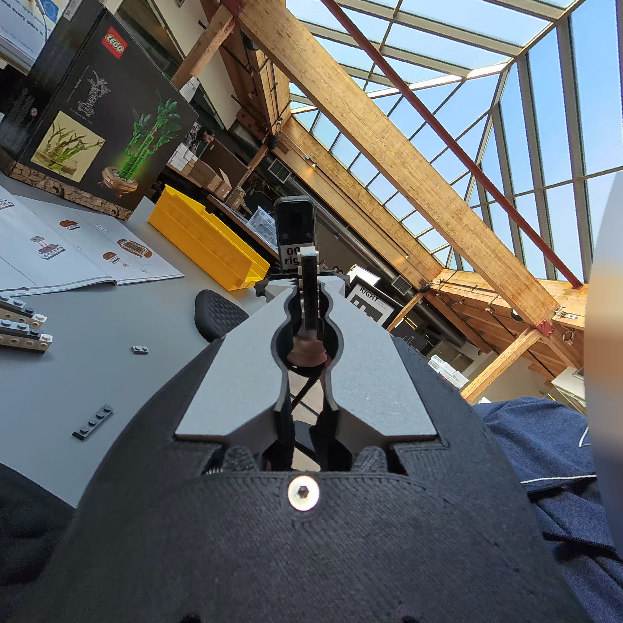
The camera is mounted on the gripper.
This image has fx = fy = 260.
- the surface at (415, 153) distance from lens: 169.4 inches
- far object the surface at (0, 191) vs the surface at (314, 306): The surface at (0, 191)
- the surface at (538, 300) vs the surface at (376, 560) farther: The surface at (538, 300)
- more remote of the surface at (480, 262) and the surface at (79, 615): The surface at (480, 262)
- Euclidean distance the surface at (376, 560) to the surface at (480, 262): 223.8 inches
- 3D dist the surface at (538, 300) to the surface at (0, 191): 258.7 inches
